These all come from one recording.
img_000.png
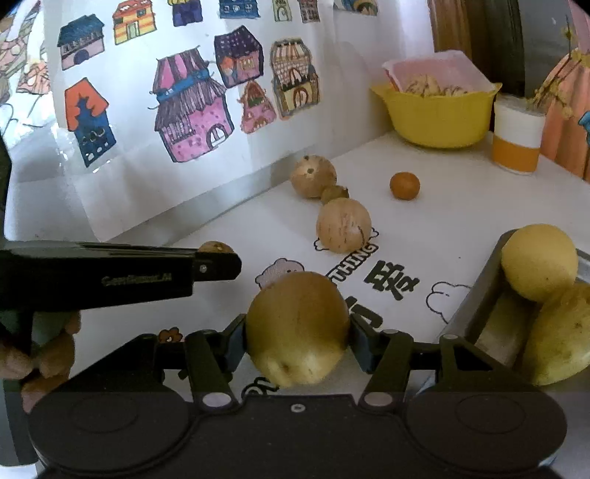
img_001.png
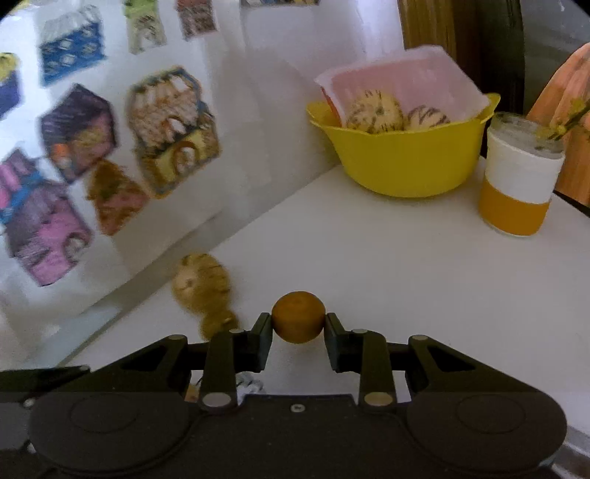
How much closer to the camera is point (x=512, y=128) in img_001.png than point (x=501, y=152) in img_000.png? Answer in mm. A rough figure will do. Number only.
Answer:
120
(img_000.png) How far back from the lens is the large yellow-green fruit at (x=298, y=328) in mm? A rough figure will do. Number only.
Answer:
108
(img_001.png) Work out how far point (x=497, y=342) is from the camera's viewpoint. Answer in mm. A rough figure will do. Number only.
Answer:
149
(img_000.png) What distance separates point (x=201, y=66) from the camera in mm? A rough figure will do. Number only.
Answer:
208
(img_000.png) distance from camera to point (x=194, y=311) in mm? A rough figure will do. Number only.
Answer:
200
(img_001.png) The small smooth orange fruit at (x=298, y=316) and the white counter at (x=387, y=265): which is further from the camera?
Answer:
white counter
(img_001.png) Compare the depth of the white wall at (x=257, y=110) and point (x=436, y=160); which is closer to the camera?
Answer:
point (x=436, y=160)
